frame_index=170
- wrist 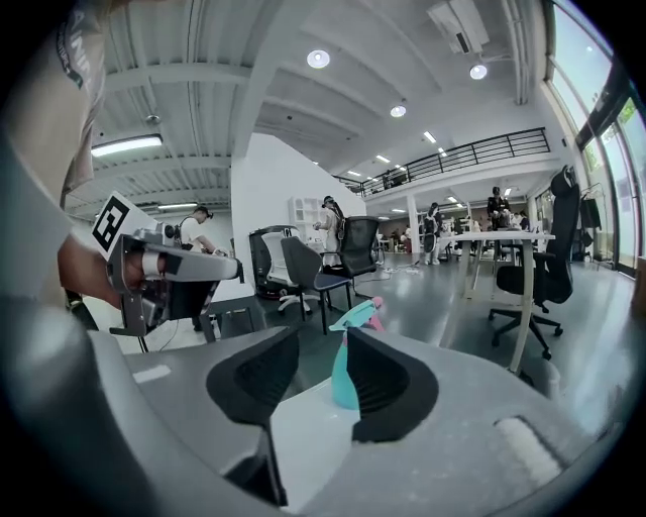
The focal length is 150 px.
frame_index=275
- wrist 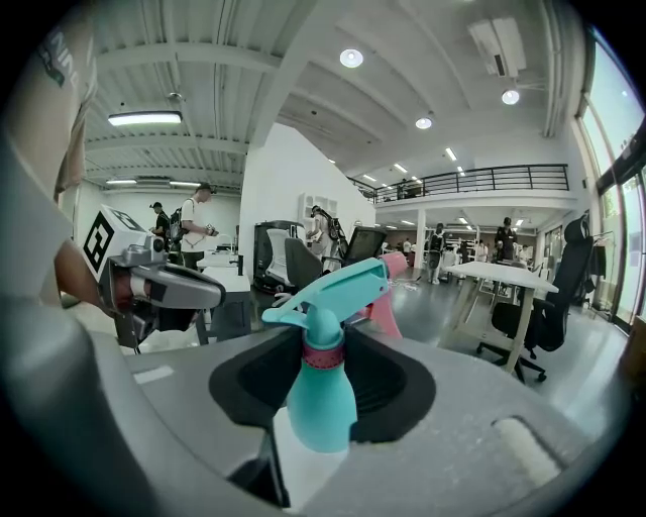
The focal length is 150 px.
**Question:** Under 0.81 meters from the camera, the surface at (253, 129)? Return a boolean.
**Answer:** false

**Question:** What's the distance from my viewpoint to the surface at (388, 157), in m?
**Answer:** 5.90 meters

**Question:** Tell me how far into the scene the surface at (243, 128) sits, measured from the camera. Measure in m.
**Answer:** 1.87 meters

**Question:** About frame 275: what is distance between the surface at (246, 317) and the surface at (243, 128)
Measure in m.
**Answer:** 2.72 meters

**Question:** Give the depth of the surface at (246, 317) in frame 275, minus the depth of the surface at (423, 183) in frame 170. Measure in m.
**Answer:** -3.39 meters

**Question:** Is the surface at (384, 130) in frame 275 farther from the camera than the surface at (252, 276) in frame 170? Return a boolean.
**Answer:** true

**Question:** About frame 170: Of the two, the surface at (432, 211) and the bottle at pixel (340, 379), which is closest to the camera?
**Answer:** the bottle at pixel (340, 379)

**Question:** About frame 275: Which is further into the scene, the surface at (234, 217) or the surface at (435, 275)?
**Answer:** the surface at (234, 217)

